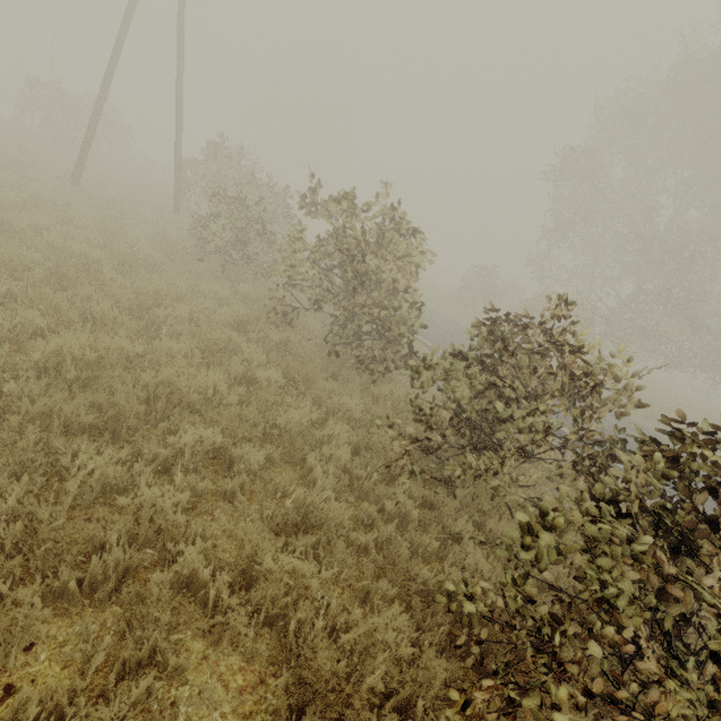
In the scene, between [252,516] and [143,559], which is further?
[252,516]

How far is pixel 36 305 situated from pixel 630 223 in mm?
28740

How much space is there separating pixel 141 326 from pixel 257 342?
208 cm

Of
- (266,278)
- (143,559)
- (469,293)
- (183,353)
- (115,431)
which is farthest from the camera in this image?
(469,293)

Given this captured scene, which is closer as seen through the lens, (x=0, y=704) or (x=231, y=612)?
(x=0, y=704)

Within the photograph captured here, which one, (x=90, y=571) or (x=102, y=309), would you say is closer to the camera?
(x=90, y=571)

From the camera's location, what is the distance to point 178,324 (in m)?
6.94

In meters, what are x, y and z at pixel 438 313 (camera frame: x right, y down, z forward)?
(3.78, -2.32, 20.68)

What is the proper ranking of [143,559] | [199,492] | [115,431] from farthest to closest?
[115,431], [199,492], [143,559]

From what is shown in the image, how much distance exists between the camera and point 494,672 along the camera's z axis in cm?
257

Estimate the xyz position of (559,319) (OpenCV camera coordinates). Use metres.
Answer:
(2.24, -0.46, 4.80)

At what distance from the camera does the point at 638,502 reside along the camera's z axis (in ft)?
9.33

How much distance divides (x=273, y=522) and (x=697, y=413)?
2806cm

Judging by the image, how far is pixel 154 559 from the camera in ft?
11.2

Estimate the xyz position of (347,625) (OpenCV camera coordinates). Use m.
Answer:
(-0.11, 2.15, 3.40)

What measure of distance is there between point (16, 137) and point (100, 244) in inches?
613

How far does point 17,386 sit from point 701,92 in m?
28.9

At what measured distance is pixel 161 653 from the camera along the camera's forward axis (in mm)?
2684

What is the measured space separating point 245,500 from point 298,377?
9.25ft

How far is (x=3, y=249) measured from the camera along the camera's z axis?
6.36 metres

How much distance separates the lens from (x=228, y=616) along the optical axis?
112 inches

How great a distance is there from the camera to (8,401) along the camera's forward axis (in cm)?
414

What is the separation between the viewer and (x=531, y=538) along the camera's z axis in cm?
275
